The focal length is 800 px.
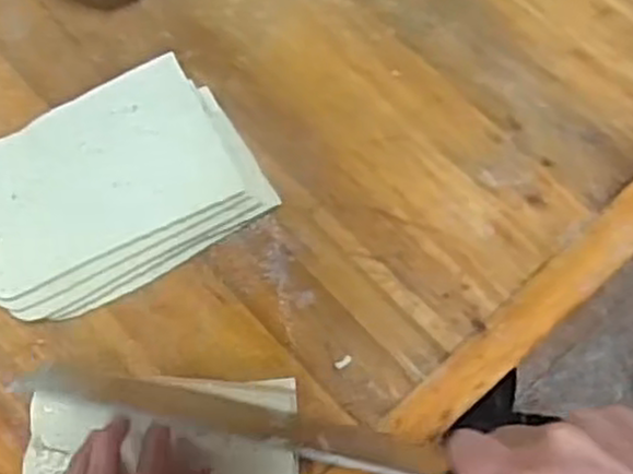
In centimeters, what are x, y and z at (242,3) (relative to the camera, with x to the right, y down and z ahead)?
(-4.6, -13.6, 48.9)

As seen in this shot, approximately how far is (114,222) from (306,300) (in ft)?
0.395

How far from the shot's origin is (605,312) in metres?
1.327

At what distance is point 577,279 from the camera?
475 mm

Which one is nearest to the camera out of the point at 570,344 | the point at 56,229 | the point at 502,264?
the point at 56,229

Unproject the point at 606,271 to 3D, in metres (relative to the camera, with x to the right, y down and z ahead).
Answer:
(0.154, 0.021, 0.475)

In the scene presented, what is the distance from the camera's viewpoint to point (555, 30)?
0.495m

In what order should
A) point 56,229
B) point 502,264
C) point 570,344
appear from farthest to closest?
point 570,344, point 502,264, point 56,229

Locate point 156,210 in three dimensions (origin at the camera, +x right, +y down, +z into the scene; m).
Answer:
(-0.087, -0.015, 0.433)

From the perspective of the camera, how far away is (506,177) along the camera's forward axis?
1.589 feet

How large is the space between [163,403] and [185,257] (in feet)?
0.282

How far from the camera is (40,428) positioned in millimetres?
444

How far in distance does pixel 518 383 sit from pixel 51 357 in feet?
3.172

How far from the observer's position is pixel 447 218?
18.88 inches

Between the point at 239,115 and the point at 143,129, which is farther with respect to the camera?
the point at 239,115

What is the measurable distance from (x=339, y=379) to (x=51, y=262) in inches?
6.98

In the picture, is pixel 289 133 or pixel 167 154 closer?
pixel 167 154

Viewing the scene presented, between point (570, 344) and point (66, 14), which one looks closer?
point (66, 14)

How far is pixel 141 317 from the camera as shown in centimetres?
46.9

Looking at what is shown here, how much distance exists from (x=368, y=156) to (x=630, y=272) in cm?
99.8

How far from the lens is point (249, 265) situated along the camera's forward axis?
474mm

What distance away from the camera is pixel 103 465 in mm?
400

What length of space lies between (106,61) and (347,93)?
14.6cm
